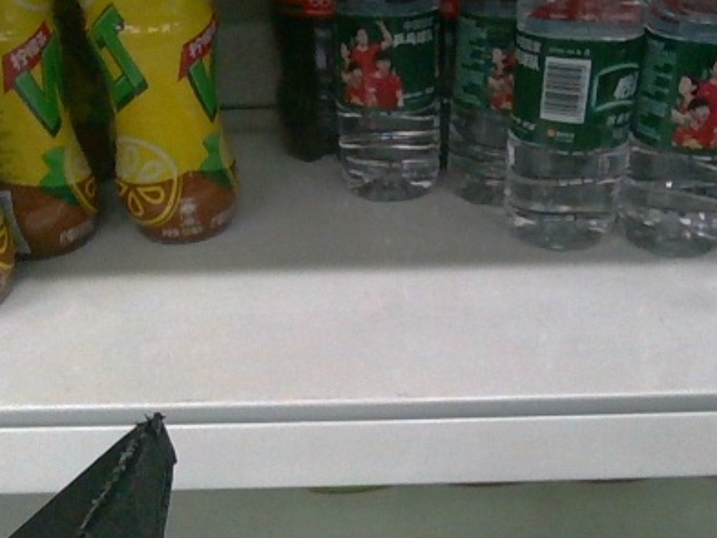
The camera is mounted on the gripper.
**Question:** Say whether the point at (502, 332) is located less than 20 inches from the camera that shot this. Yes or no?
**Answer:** yes

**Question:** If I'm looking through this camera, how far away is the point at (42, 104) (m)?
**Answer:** 0.373 metres

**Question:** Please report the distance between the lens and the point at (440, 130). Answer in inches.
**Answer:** 18.4 inches

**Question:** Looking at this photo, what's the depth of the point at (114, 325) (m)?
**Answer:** 0.352 metres

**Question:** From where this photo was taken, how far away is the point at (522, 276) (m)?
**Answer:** 0.382 metres

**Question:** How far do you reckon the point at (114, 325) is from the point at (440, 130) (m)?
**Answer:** 0.234 metres

